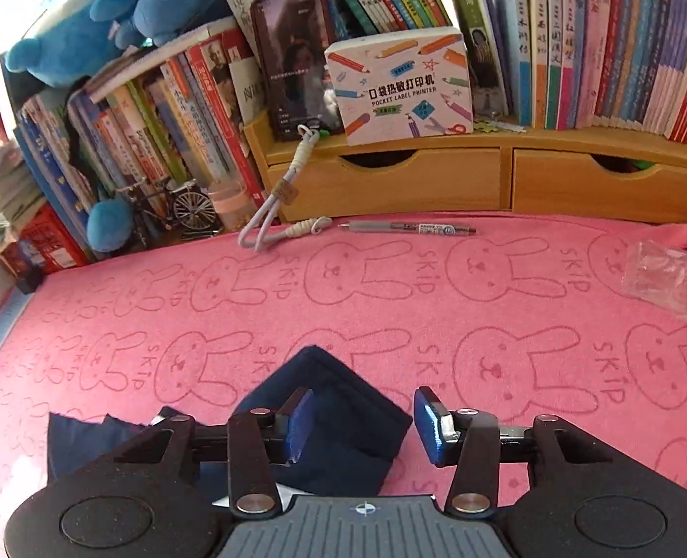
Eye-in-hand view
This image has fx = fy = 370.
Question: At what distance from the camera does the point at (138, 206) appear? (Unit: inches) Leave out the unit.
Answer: 17.8

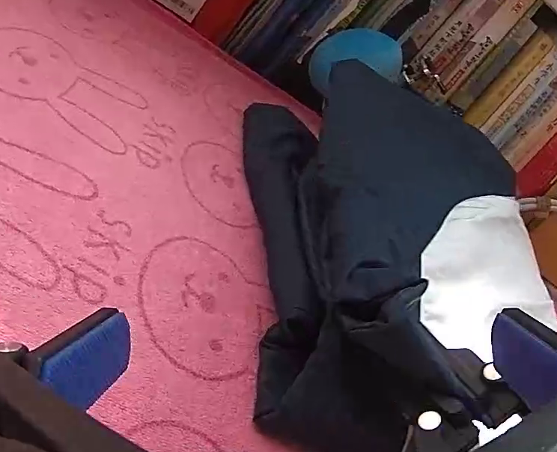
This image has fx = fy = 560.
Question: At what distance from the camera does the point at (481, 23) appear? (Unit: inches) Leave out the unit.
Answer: 19.1

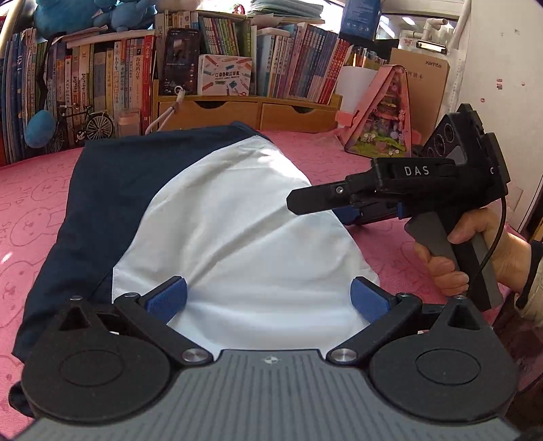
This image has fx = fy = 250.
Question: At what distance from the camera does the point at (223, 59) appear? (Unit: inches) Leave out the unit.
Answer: 18.0

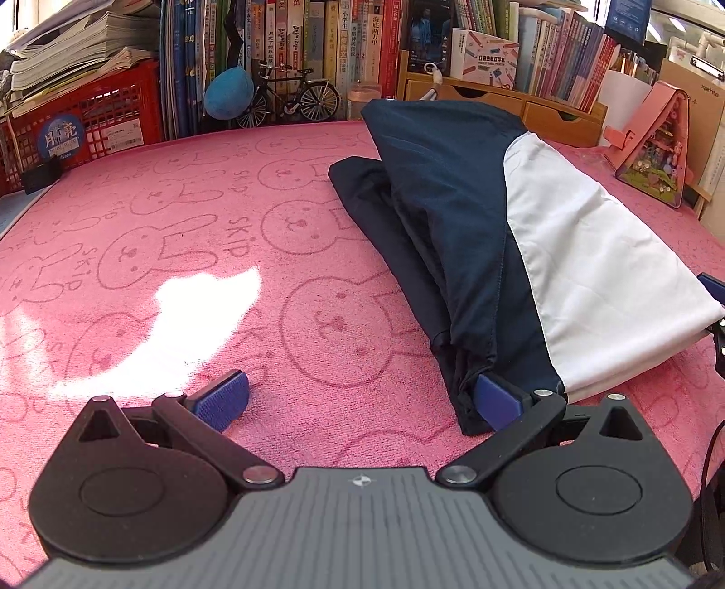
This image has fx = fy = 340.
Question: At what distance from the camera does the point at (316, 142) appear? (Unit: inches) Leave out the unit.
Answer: 15.5

